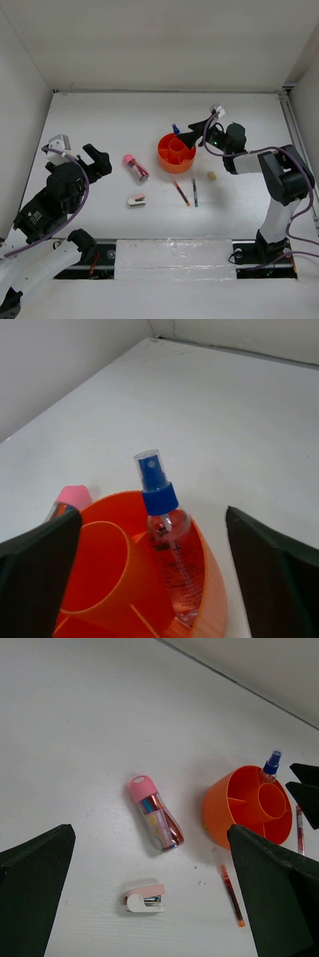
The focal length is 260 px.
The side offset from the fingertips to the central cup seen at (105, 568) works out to 39mm to the left.
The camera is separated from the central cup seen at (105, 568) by 202mm.
